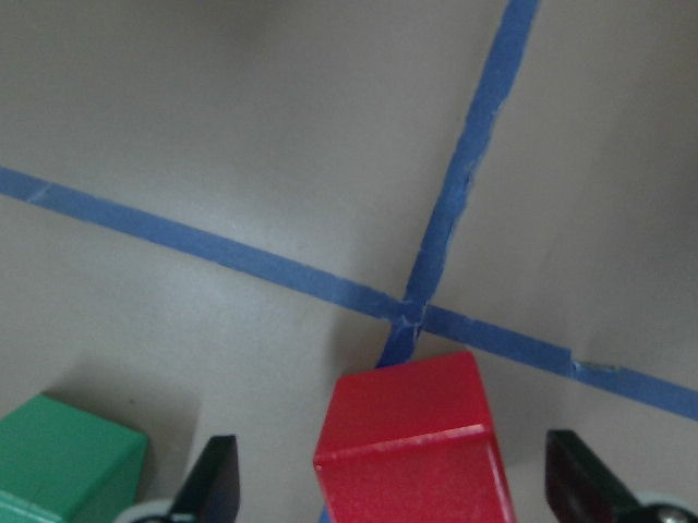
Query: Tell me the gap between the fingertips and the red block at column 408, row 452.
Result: 1.2 inches.
